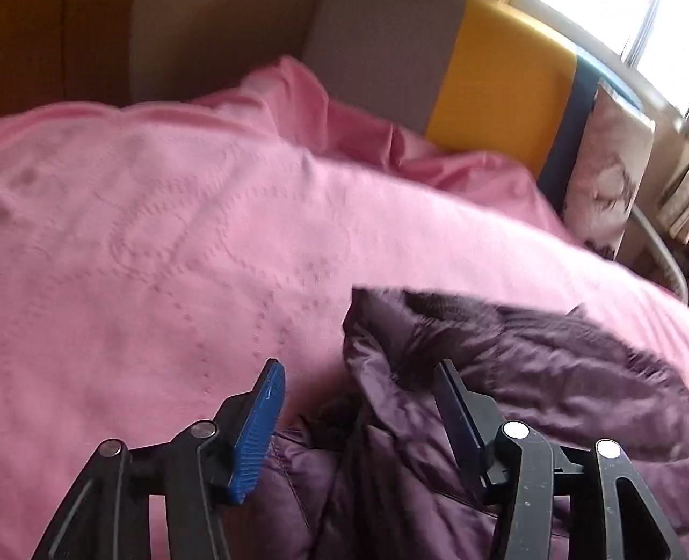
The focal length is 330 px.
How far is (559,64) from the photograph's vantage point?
65.0cm

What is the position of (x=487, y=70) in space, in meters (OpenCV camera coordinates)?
(0.367, -0.553, 0.685)

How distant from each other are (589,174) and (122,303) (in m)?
1.076

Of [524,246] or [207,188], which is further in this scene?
[524,246]

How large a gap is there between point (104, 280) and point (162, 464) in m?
0.193

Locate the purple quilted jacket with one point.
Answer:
(548, 372)

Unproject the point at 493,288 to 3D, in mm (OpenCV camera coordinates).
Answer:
(140, 8, 290)

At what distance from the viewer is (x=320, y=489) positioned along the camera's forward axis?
133 mm

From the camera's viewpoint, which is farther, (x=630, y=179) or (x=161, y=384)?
(x=630, y=179)

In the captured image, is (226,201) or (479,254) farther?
(479,254)

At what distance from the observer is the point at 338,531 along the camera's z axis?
0.381 ft

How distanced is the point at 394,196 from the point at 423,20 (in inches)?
25.51

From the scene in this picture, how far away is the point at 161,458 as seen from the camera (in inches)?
2.65

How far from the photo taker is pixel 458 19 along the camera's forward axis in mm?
616

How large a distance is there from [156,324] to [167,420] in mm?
64

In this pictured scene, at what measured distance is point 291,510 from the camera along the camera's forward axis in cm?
12.4

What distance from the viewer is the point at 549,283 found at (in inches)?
12.54

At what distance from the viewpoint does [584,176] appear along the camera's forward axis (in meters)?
0.754
